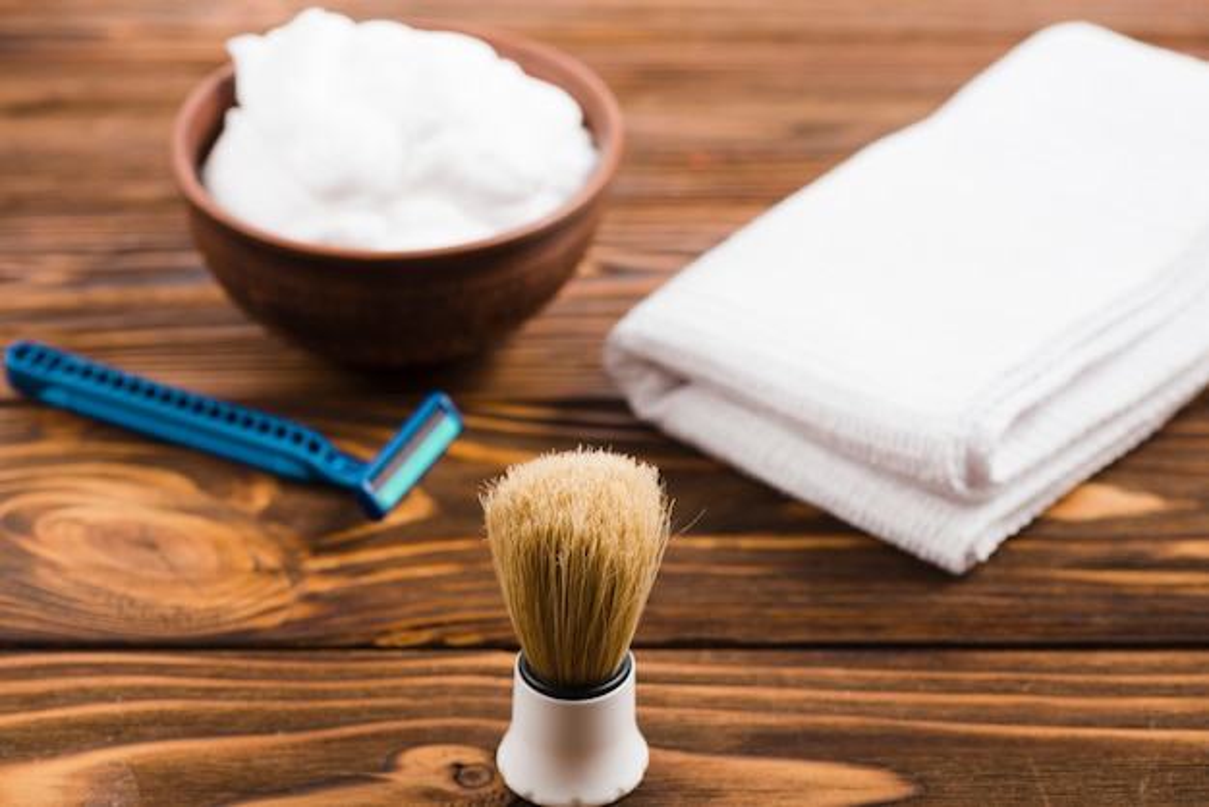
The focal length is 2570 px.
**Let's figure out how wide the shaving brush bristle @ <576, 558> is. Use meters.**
0.035

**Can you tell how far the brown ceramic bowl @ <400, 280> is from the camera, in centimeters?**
64.2

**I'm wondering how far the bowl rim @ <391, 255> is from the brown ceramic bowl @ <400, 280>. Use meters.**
0.010

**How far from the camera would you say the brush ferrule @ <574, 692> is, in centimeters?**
55.0

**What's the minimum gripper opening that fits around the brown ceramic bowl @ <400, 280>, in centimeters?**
9.9

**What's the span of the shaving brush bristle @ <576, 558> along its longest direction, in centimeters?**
5.0

